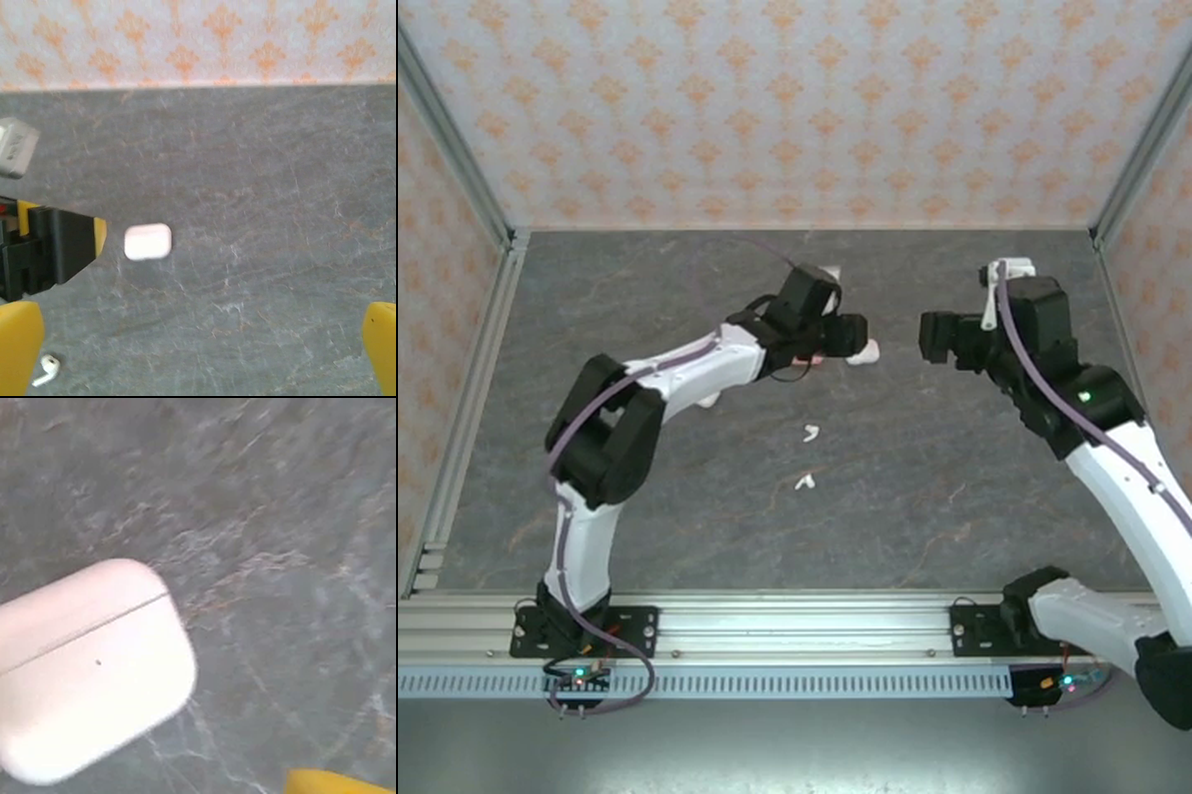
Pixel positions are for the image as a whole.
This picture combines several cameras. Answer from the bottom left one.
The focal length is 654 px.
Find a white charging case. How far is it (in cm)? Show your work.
Pixel: (76, 665)
Endpoints: (40, 589), (115, 748)
Size in the image = sqrt((115 - 40)**2 + (748 - 589)**2) = 176 px
Real size ~ 4.3 cm
Distance = focal length * real size / size in the image = 654 * 4.3 / 176 = 16.0 cm
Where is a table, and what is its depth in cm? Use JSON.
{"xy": [381, 410], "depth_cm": 24.8}
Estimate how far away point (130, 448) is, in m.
0.200
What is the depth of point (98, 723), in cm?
15.7
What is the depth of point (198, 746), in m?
0.187
